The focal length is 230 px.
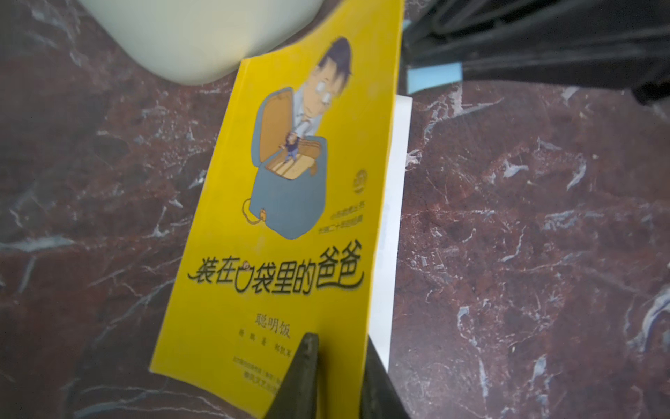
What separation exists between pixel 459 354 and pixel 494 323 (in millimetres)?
35

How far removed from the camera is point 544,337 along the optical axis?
6.83 inches

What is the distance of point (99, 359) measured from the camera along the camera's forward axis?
14.6 cm

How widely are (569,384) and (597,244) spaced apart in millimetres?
106

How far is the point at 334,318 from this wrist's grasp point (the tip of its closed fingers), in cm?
1.2

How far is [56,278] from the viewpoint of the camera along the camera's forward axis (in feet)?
0.506

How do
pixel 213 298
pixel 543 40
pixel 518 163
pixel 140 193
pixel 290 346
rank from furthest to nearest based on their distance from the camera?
pixel 518 163, pixel 140 193, pixel 213 298, pixel 290 346, pixel 543 40

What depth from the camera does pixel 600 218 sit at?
0.200 m

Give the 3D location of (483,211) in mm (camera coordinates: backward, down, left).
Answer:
(-192, 2, -122)

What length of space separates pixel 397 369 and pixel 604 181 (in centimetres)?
24.1

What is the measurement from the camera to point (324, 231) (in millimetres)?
108

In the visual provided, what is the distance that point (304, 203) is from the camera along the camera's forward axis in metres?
0.122

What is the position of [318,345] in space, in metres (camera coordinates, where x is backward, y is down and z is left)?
(-0.088, 0.048, 0.006)

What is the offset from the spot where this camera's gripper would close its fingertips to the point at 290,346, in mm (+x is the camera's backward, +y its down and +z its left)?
(-6, 5, 19)

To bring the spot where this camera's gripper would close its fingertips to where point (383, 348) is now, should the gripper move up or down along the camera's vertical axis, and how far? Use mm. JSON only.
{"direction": "down", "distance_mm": 39}

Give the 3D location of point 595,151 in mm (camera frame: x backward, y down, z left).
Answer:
(-216, -50, -241)

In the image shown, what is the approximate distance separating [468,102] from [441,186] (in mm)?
85

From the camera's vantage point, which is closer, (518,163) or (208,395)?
(208,395)

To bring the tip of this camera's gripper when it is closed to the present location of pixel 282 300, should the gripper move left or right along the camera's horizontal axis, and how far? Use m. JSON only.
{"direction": "left", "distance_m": 0.025}

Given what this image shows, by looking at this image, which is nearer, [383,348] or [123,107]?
[383,348]

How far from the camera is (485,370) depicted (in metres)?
0.164

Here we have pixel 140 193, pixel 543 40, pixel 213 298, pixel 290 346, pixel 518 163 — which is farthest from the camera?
pixel 518 163

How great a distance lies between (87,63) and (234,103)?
0.125 metres

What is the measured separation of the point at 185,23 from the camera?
5.58 inches

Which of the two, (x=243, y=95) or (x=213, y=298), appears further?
(x=243, y=95)

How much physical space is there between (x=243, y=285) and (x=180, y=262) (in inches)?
2.52

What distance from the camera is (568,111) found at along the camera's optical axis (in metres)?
0.224
